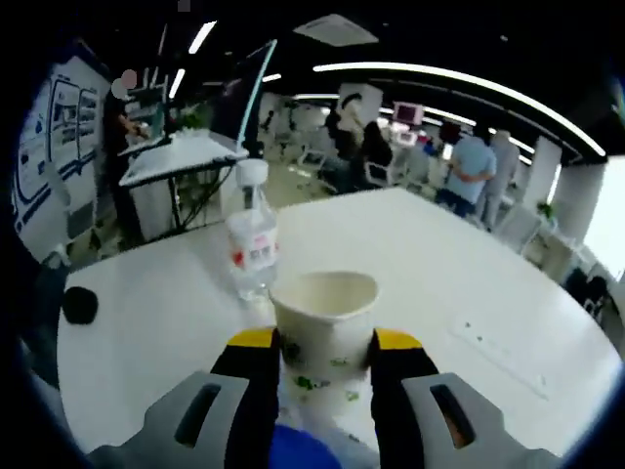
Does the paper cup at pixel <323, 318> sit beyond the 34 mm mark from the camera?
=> yes
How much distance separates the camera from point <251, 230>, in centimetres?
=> 20.1 cm
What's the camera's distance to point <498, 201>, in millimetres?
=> 1631 mm
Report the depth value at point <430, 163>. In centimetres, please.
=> 267.4 cm
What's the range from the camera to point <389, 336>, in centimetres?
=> 9.0 cm
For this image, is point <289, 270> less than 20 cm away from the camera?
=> no
